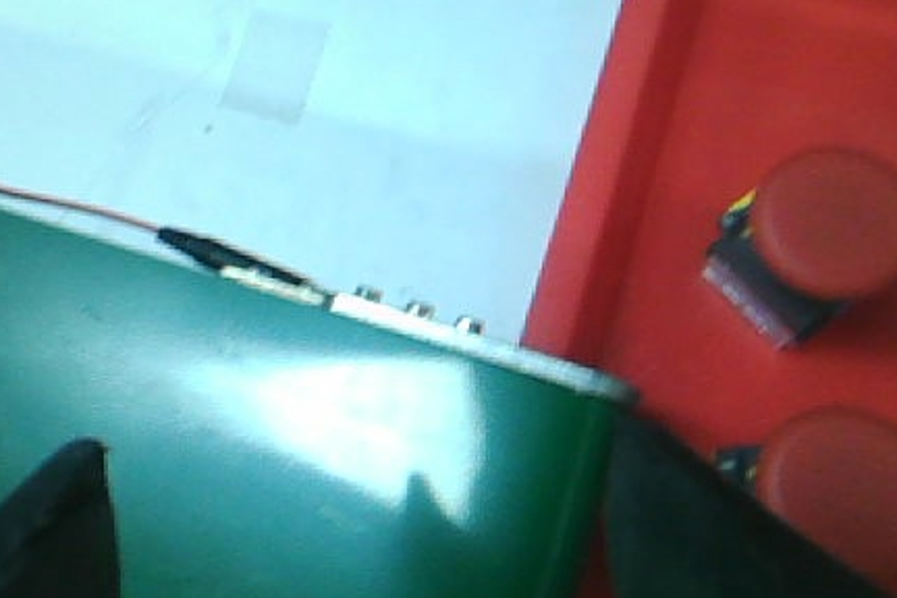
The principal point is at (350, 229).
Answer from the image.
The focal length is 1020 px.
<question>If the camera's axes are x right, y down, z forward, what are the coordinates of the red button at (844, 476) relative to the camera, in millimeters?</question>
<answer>(109, 55, 228)</answer>
